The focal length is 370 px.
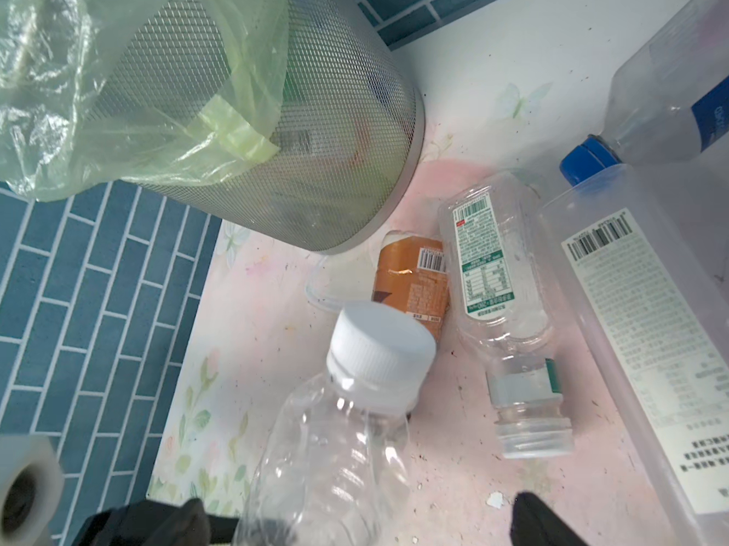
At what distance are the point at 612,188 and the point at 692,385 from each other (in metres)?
0.098

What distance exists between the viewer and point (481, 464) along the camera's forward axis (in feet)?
0.838

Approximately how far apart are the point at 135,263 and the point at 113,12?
56.3cm

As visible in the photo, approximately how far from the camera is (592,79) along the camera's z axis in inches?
11.40

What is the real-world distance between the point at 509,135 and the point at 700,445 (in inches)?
9.65

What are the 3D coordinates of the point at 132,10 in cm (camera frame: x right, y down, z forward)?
(-9.8, -10.3, 16.3)

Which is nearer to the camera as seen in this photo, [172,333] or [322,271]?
[322,271]

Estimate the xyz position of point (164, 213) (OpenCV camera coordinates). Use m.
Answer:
(-0.362, -0.098, 0.667)

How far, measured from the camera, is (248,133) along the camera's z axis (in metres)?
0.257

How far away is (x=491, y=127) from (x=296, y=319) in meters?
0.283

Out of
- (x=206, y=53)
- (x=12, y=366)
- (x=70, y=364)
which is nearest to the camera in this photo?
(x=206, y=53)

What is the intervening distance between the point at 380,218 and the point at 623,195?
0.223m

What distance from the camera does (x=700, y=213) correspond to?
221mm

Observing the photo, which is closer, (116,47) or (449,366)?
(116,47)

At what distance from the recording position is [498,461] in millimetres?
249

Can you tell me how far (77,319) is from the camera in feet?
1.887

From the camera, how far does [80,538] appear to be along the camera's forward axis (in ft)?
0.542

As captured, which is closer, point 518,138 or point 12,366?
point 518,138

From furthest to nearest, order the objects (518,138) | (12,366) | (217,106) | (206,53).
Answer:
(12,366)
(518,138)
(217,106)
(206,53)

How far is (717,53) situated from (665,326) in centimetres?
13.1

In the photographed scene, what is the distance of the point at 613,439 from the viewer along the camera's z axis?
0.212 meters

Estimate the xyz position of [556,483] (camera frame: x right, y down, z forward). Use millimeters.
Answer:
(118, 122, 223)

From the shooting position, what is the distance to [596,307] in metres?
0.188
